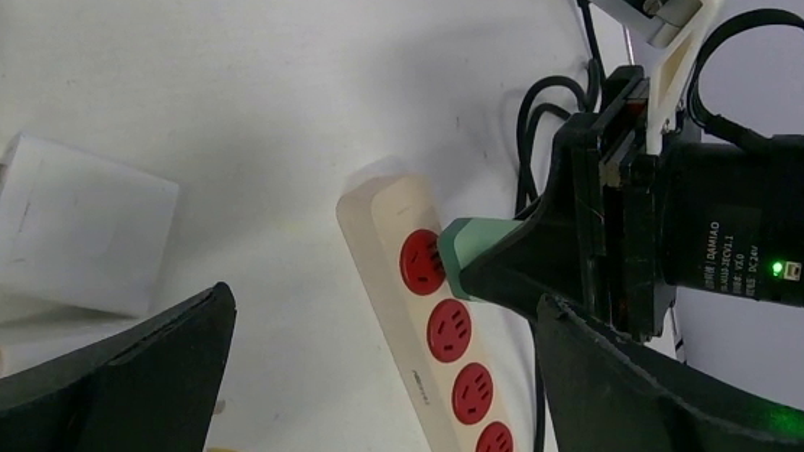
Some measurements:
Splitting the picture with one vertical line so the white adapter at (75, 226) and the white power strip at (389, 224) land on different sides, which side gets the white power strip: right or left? right
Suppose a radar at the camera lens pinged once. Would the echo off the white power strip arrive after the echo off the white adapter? yes
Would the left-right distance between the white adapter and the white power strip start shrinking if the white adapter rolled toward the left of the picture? no
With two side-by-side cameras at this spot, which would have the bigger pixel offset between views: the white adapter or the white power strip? the white adapter
